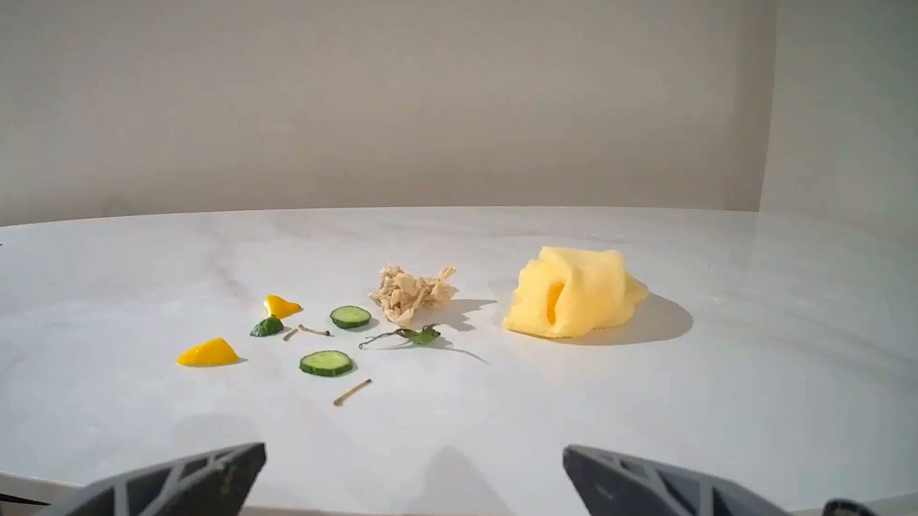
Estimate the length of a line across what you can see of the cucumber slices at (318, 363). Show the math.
Real span ≈ 3.0 cm
Endpoints: (299, 363), (354, 363)
Span in pixels = 354 − 299 = 55 px
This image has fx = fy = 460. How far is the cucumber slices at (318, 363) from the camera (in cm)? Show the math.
Distance from the camera = focal length × real span ÷ span in pixels = 460 × 3.0 ÷ 55 = 25.1 cm
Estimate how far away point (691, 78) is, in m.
0.98
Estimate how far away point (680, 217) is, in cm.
75.2
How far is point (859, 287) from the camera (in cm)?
38.0
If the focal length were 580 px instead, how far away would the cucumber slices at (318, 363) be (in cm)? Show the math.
Distance from the camera = focal length × real span ÷ span in pixels = 580 × 3.0 ÷ 55 = 31.6 cm
